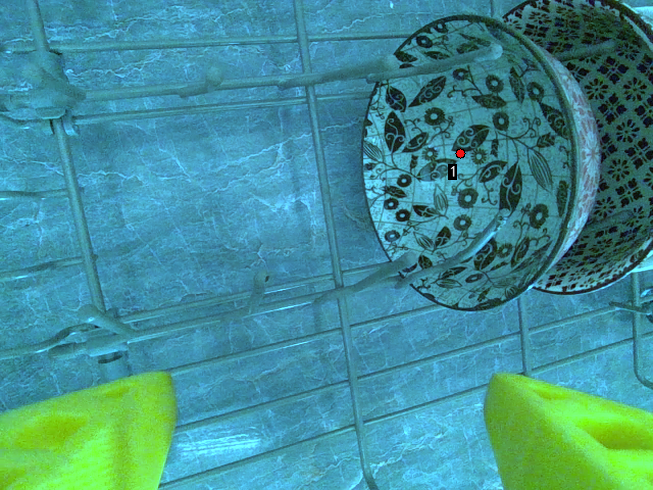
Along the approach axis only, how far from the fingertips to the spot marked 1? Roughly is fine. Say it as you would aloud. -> One hundred forty-one millimetres.
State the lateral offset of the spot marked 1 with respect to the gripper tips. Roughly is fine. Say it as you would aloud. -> Right: sixty-eight millimetres.
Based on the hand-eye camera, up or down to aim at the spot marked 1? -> Up.
